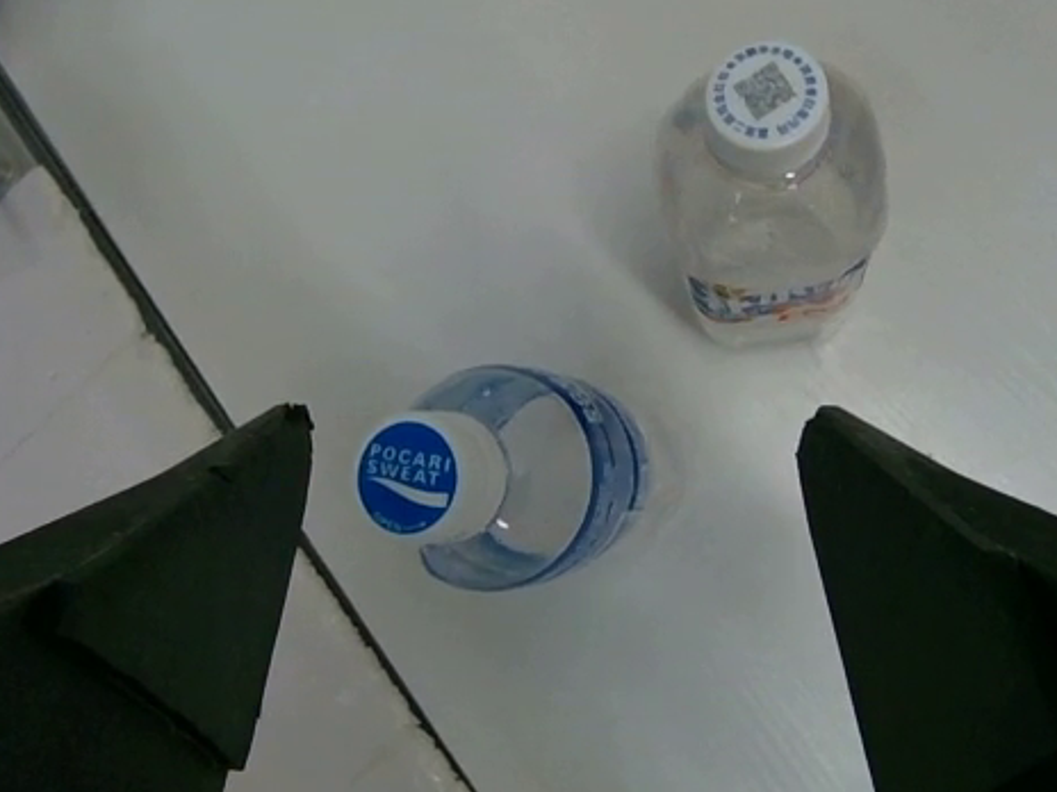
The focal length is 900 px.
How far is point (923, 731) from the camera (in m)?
0.100
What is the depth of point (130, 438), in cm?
44.9
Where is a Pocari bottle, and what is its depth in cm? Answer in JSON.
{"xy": [515, 469], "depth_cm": 22.5}
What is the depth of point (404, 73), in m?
0.461
